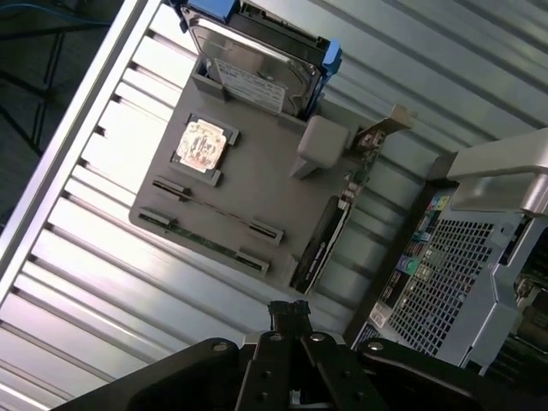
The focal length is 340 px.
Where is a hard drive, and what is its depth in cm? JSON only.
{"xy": [271, 64], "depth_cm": 23.3}
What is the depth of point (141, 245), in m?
0.370
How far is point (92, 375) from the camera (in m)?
0.371
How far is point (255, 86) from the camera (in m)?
0.288
